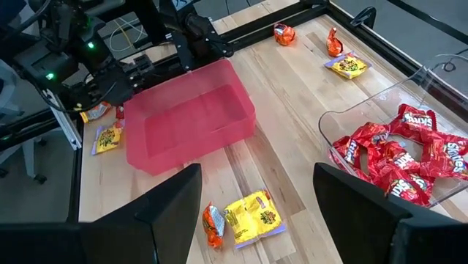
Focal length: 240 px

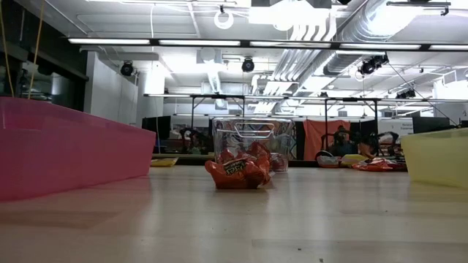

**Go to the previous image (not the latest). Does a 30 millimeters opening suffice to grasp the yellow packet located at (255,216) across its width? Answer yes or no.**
no

